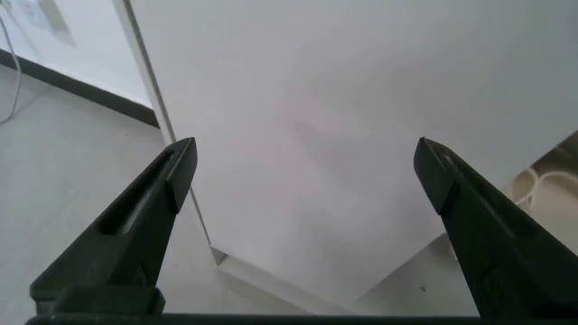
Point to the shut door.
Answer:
[316, 117]

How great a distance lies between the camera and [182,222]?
2.153ft

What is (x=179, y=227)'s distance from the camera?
0.650 meters

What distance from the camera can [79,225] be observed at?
602mm

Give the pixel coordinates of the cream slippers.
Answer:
(533,185)
